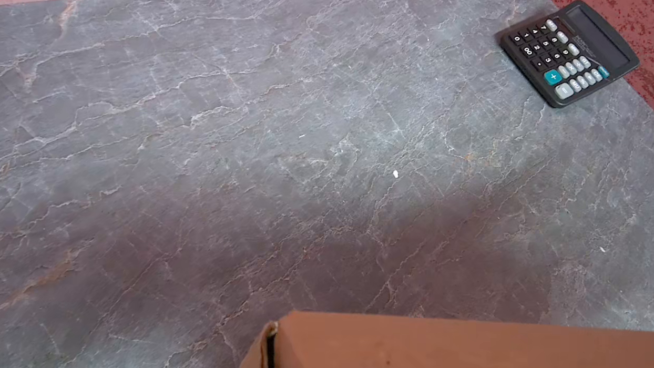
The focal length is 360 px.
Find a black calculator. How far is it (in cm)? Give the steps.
Position in the image: (566, 50)
Endpoints: (547, 15), (594, 92)
Span in pixels = sqrt((594 - 547)^2 + (92 - 15)^2) = 90 px
Real span: about 11.9 cm
Depth = focal length * real span / span in pixels = 360 * 11.9 / 90 = 47.6 cm
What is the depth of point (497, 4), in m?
0.526
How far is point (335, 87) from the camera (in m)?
0.380
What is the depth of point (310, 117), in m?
0.354
